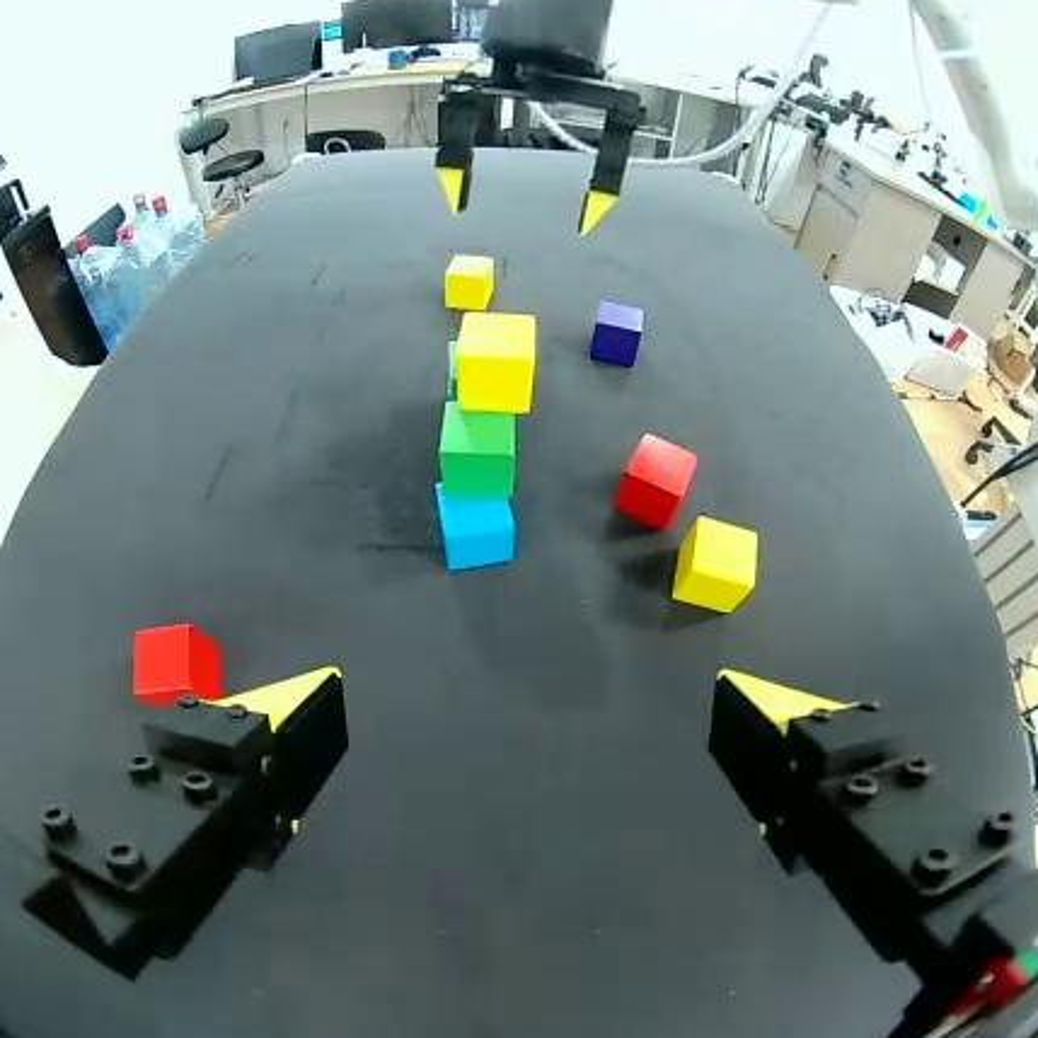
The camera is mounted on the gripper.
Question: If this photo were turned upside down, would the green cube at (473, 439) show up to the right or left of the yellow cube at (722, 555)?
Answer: right

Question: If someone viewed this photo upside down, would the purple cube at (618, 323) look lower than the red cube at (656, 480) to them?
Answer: yes

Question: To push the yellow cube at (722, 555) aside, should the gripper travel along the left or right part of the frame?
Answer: right

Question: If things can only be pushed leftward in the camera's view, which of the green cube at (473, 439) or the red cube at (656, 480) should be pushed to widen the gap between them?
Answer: the green cube

